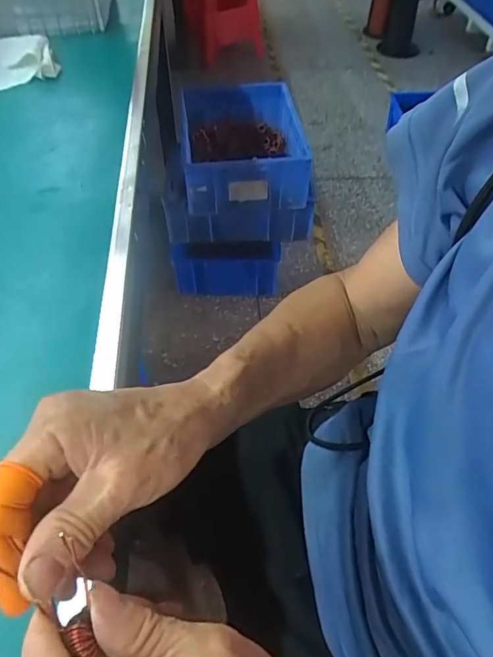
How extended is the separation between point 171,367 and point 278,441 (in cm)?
81.7

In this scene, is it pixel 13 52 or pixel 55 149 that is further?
pixel 13 52

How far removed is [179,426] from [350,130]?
6.781ft

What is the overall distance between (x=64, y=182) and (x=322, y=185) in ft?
4.493

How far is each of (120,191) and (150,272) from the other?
2.488 ft

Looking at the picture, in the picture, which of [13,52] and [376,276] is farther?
[13,52]

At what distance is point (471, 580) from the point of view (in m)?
0.276

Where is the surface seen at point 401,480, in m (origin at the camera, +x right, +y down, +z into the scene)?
(0.098, 0.096, 0.311)

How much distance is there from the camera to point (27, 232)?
0.493 m

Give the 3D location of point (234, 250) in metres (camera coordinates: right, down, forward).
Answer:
(-0.033, -0.215, 1.340)

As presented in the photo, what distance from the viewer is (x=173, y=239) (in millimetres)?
1285

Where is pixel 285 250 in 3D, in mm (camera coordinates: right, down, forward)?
(120, -242, 1510)

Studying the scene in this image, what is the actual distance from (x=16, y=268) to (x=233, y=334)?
2.974ft

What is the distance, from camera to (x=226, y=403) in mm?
271

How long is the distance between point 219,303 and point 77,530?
1.178 meters

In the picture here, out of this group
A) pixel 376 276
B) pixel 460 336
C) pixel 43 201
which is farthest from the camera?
pixel 43 201

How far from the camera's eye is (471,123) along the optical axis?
9.59 inches

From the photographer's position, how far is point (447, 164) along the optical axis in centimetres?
25.7

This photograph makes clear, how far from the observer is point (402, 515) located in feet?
1.024

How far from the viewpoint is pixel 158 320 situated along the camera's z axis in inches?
51.53

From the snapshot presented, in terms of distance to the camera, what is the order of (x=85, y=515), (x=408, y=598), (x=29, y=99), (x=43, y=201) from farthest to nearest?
(x=29, y=99), (x=43, y=201), (x=408, y=598), (x=85, y=515)

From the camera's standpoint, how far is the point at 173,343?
4.237 feet

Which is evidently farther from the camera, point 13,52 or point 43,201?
point 13,52
